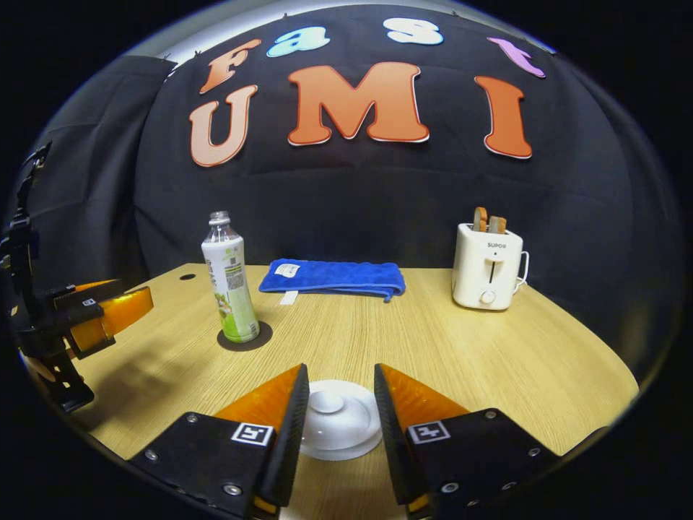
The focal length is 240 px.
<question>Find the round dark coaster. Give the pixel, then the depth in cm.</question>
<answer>column 263, row 336, 35cm</answer>
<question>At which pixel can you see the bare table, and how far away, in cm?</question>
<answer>I can't see the bare table here.</answer>
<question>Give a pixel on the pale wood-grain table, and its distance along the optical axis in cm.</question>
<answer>column 451, row 360, 27cm</answer>
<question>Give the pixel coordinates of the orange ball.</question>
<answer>This image doesn't seem to have an orange ball in it.</answer>
